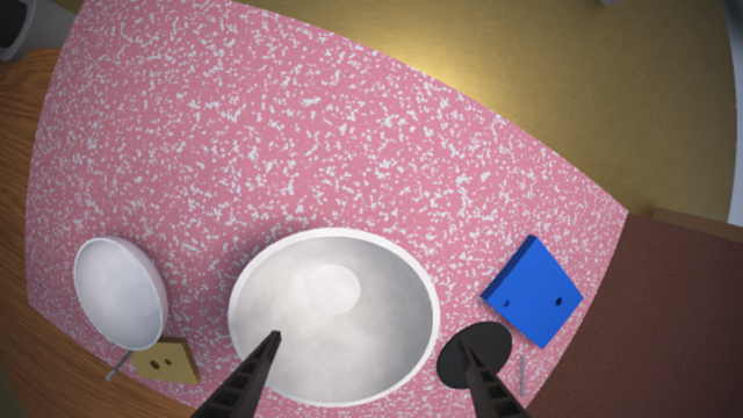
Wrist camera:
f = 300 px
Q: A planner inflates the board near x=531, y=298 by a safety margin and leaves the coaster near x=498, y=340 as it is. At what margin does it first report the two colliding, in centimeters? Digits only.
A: 0.7
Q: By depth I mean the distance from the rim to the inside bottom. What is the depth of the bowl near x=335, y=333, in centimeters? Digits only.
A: 6.5
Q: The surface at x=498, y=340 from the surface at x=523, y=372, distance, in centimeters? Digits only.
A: 7.5
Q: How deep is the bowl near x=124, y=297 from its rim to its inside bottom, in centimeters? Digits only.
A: 3.1
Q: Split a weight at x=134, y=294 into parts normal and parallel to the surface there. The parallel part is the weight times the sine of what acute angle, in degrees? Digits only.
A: 0
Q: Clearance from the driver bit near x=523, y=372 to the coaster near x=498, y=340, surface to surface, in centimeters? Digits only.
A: 1.9
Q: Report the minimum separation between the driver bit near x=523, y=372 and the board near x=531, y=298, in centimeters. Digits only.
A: 1.8
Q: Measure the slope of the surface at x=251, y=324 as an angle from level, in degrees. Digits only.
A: 66
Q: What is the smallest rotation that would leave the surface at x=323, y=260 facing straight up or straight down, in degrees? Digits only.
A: 46
